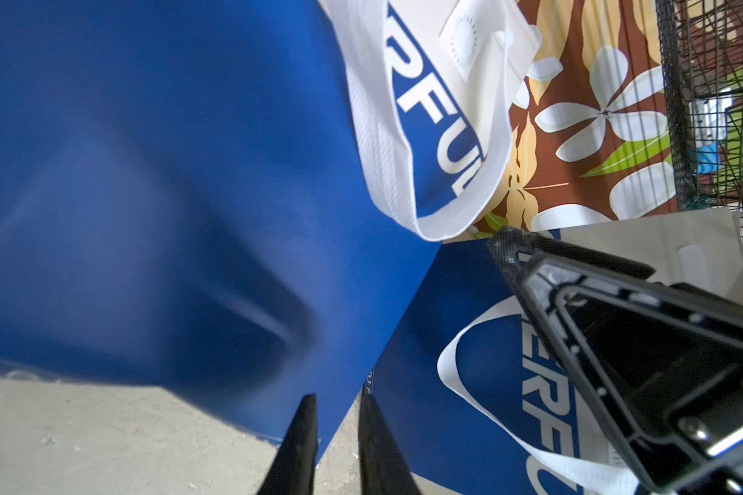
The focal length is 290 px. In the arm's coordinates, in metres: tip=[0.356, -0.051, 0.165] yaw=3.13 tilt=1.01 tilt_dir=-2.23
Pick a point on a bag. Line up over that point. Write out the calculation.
Bag: pixel (433, 87)
Spot straight below the gripper: (292, 399)
Error right in the image ≈ 0.032 m
Error up in the image ≈ 0.124 m
Image right, in the arm's axes = (cos(yaw), sin(yaw)) = (cos(3.13), sin(3.13)) = (-1.000, 0.012)
Image up, in the arm's axes = (-sin(yaw), cos(yaw)) = (-0.012, -1.000)
Move = error right · image right + error up · image up = 0.032 · (-1.000, 0.012) + 0.124 · (-0.012, -1.000) = (-0.033, -0.124) m
Target = tip + move = (0.356, -0.051) + (-0.033, -0.124) = (0.323, -0.175) m
Length of the move = √((-0.033)² + (-0.124)²) = 0.128 m
Lined up before the move (within 0.02 m)? 0.128 ≥ 0.02, so no
